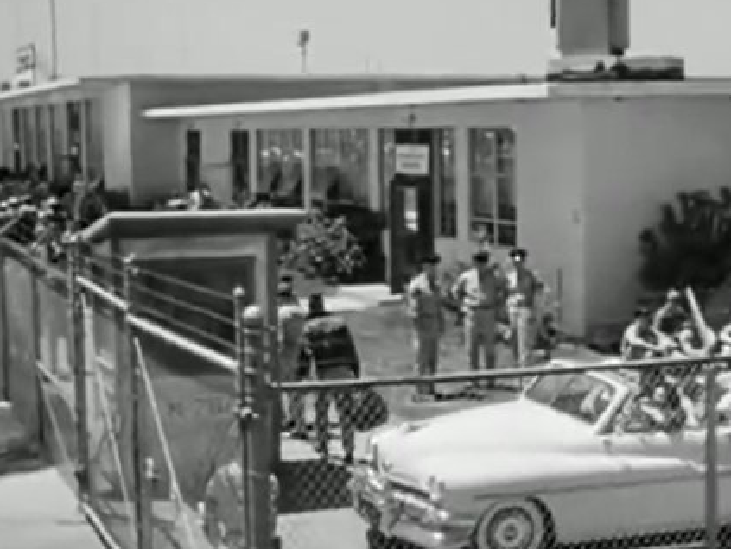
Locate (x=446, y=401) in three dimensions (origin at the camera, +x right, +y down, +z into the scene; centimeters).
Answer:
(89, 139, 1795)

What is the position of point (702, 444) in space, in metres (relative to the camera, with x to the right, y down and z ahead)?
(2.19, 1.11, 10.60)

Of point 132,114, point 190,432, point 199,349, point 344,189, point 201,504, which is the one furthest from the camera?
point 132,114

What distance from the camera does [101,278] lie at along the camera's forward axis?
522 inches

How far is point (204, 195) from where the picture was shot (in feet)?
107

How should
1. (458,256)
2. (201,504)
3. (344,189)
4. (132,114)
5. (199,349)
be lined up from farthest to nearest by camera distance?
(132,114), (344,189), (458,256), (201,504), (199,349)

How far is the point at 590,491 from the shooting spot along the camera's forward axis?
33.6 ft

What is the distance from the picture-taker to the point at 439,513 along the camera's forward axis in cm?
995

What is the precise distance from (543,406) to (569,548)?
124 cm

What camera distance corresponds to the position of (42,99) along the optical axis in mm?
55612

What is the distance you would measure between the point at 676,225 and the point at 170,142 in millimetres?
22513

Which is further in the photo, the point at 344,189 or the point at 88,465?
the point at 344,189

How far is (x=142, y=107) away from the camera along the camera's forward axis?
141 ft

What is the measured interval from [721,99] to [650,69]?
130 cm

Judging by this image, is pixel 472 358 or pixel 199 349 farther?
pixel 472 358

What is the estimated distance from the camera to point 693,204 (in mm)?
23006

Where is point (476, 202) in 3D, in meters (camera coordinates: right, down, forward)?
(1.81, -1.17, 26.78)

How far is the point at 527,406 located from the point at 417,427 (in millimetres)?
816

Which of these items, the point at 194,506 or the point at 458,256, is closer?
the point at 194,506

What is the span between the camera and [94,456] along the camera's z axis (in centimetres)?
1101

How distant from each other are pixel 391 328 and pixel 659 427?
45.0ft

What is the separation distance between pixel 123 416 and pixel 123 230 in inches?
66.7

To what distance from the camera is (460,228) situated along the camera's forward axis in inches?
1075
